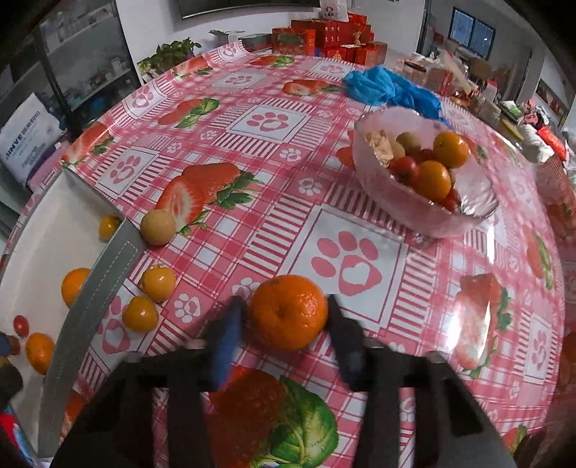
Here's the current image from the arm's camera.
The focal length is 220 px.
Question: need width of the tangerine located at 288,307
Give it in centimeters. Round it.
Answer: 4 cm.

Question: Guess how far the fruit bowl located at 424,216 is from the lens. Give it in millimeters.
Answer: 115 mm.

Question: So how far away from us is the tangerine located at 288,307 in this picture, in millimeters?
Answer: 97 mm.

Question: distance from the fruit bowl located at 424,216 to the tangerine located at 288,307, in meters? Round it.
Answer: 0.10 m.

